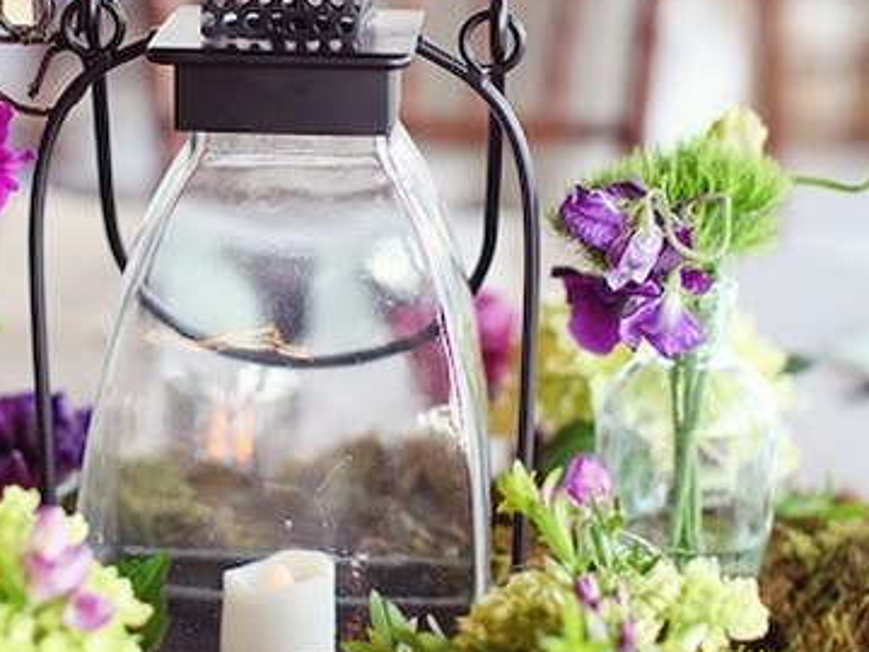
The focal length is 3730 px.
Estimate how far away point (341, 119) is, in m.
1.476
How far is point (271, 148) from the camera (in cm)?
151.4
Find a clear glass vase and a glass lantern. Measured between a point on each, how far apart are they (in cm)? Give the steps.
Clear glass vase: at (696, 445), depth: about 161.1 cm
Glass lantern: at (290, 307), depth: about 151.5 cm
Offset in the image plane: about 18.7 cm
Depth offset = 161.1 - 151.5 = 9.6 cm
Straight-line distance = sqrt(offset in the image plane^2 + depth offset^2) = sqrt(18.7^2 + 9.6^2) = 21.0 cm
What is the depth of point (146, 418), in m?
1.535
